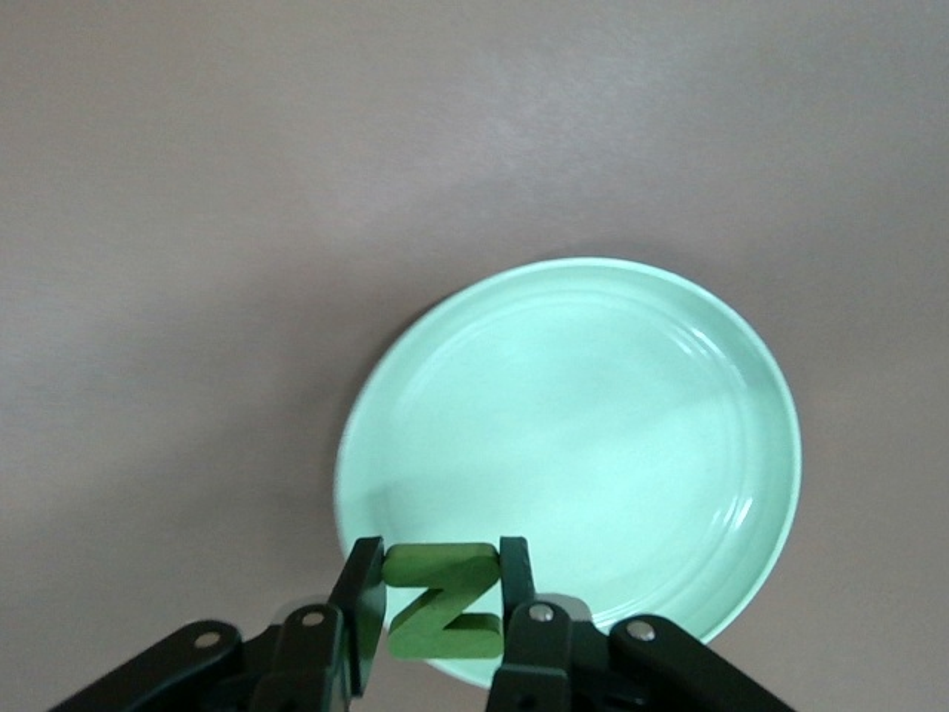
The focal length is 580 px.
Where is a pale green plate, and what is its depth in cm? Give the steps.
Pixel: (582, 407)
Endpoints: (375, 371), (797, 500)
Span in the image = sqrt((797 - 375)^2 + (500 - 371)^2) = 441 px
Actual span: about 19.0 cm
Distance = focal length * actual span / span in the image = 580 * 19.0 / 441 = 25.0 cm
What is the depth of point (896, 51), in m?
0.236
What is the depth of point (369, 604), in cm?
13.8
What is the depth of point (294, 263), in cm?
23.7
